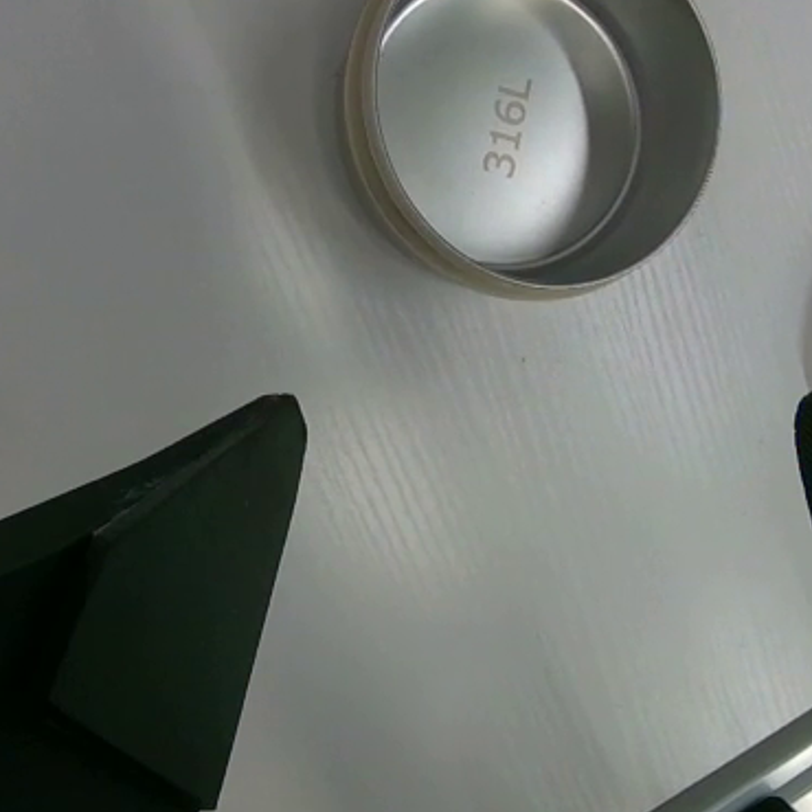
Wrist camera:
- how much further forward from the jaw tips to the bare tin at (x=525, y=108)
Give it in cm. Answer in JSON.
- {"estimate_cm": 15.7}
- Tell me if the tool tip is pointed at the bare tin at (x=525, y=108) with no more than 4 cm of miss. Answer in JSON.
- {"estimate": false}
